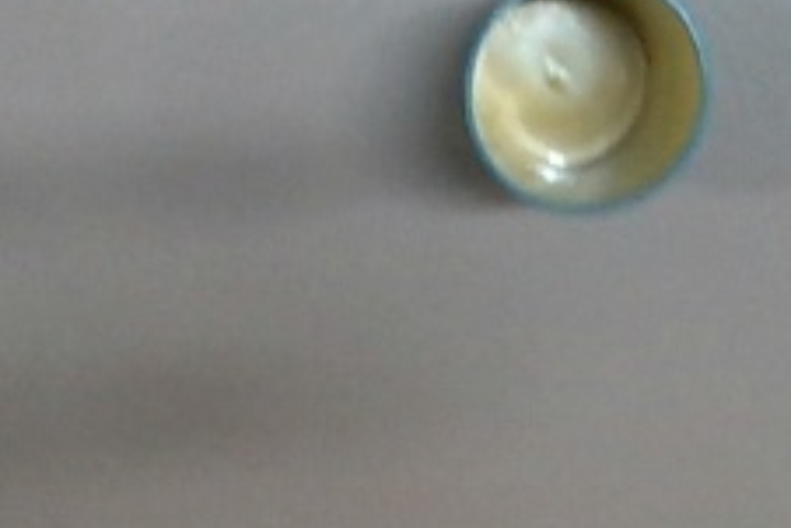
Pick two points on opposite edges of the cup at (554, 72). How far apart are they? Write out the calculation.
Real span ≈ 9.4 cm
Edge pixels: (467, 110), (686, 17)
Span in the image = sqrt((686 - 467)^2 + (110 - 17)^2) = 238 px
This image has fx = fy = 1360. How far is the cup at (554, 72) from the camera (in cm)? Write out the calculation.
Distance = focal length * real span / span in the image = 1360 * 9.4 / 238 = 53.7 cm
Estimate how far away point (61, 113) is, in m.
0.55
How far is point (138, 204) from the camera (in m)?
0.56
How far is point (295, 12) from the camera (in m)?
0.54
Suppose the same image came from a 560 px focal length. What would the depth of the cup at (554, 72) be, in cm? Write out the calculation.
Distance = focal length * real span / span in the image = 560 * 9.4 / 238 = 22.1 cm
